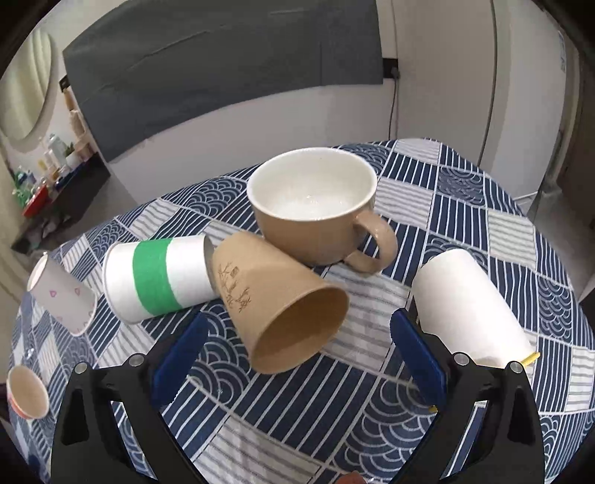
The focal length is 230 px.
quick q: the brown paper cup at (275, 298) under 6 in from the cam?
yep
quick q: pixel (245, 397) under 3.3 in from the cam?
nope
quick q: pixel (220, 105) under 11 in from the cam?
nope
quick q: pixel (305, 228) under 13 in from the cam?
yep
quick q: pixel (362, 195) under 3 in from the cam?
nope
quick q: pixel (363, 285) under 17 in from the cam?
yep
